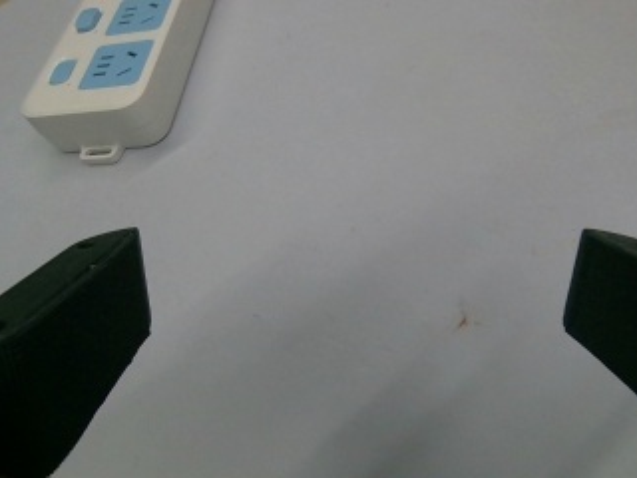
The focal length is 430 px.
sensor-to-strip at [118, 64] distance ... 22.2 cm
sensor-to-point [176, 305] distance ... 18.2 cm
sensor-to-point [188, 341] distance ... 17.3 cm
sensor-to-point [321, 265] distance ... 17.8 cm
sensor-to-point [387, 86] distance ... 22.0 cm
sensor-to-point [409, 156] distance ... 19.6 cm
